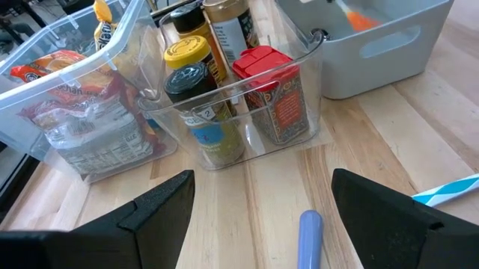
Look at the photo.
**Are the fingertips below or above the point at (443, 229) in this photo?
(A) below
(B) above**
B

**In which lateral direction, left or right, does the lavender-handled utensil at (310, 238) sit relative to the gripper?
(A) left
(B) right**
B

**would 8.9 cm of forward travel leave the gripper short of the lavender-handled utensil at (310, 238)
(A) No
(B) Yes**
A

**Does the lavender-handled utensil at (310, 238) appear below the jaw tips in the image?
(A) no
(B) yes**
B

